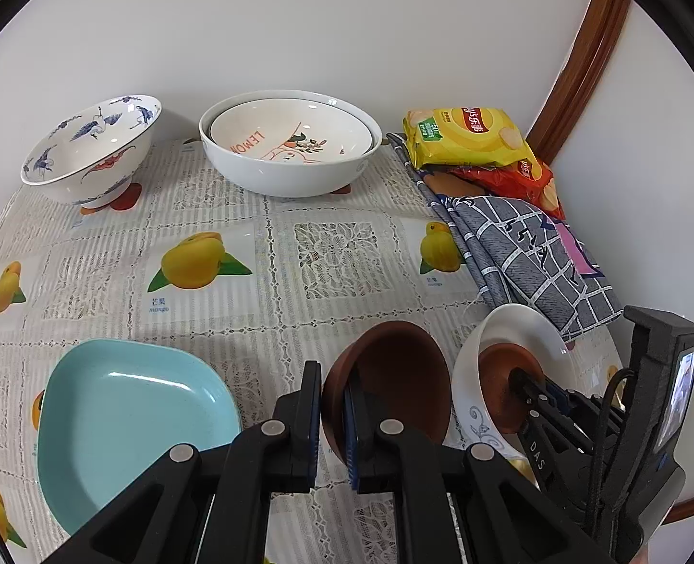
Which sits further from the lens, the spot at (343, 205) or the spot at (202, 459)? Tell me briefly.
I'd go with the spot at (343, 205).
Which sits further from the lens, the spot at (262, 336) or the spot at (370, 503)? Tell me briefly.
I'd go with the spot at (262, 336).
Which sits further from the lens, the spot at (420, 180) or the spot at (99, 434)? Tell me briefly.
I'd go with the spot at (420, 180).
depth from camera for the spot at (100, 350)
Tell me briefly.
The depth is 0.139m.
